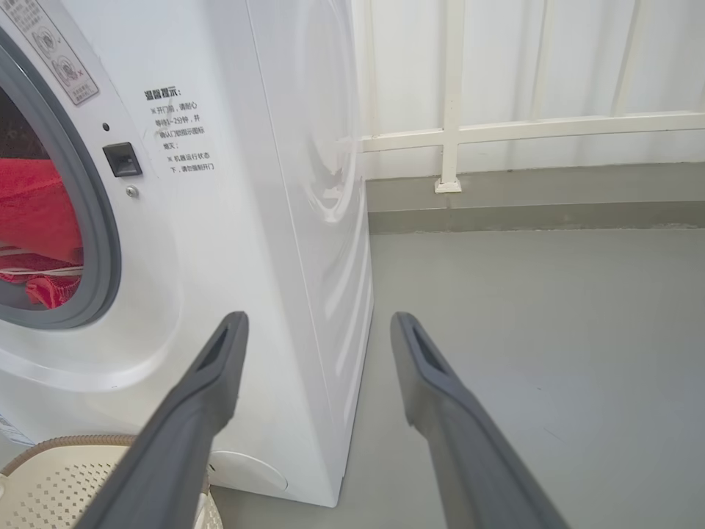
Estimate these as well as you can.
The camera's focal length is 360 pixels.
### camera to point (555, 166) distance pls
Around 39.5 in.

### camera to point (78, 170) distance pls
Around 8.6 in.

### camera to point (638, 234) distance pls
Around 33.6 in.

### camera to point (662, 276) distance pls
Around 28.8 in.

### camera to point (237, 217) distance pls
Around 8.0 in.

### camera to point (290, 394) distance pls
Around 11.3 in.

